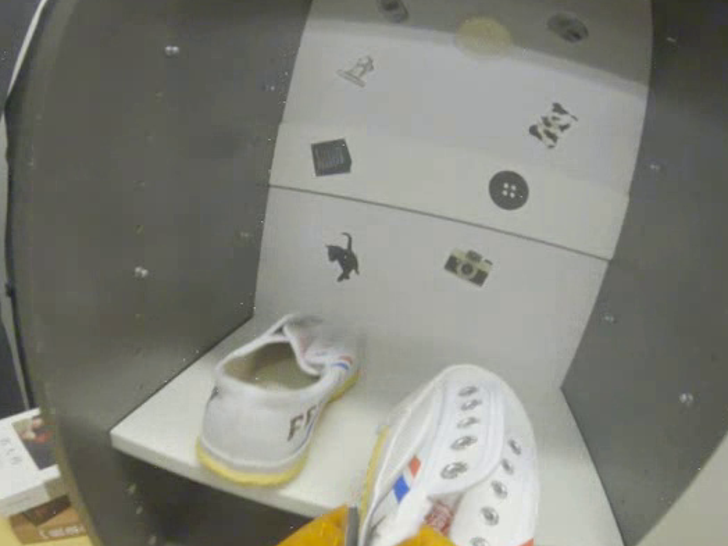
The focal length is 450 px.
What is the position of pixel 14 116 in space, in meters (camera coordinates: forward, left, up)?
(0.637, 0.695, 0.403)

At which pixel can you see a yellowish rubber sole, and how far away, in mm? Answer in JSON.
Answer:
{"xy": [250, 478], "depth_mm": 216}

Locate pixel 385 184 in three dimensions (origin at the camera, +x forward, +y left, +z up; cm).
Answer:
(43.1, -2.1, 10.0)

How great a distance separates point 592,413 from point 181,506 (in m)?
0.417

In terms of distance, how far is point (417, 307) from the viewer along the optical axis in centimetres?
44.9

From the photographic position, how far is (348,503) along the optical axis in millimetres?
224

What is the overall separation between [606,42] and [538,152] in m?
0.182

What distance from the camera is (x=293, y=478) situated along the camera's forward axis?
238mm

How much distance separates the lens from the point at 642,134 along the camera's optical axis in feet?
1.215

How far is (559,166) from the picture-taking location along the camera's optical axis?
0.396 meters

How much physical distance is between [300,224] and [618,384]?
34.5 cm

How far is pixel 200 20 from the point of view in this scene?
0.244 metres

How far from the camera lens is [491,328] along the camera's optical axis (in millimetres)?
440

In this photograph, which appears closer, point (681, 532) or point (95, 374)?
point (681, 532)

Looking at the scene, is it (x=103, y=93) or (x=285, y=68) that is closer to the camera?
(x=103, y=93)

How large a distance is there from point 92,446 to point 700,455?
37.2cm

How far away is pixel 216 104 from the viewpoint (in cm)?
30.5

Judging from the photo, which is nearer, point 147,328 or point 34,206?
point 34,206
